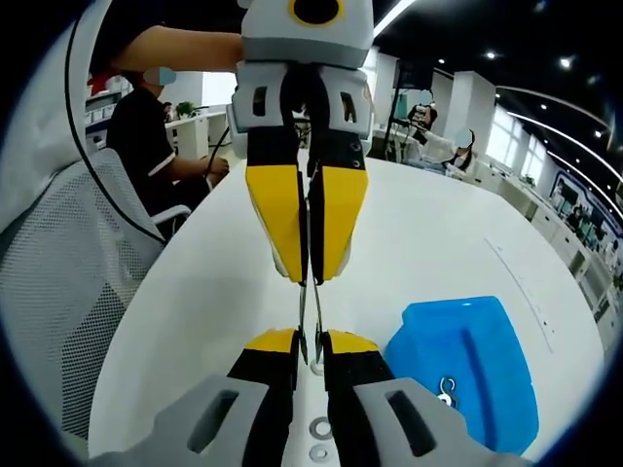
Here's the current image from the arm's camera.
Depth of the point at x=343, y=171 from the viewer, in cm? Round it. Format: JSON

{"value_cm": 8}

Depth of the point at x=451, y=233 from the viewer, in cm? Round it. Format: JSON

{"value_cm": 33}

Depth of the point at x=355, y=306 from the viewer, in cm? Round it. Format: JSON

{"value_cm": 19}

Depth of the point at x=328, y=164 from the viewer, in cm? Round it. Format: JSON

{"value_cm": 8}

Depth of the point at x=277, y=211 from the viewer, in cm? Round it. Format: JSON

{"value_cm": 8}

Depth of the point at x=432, y=309 from the viewer, in cm? Round it. Format: JSON

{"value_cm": 13}

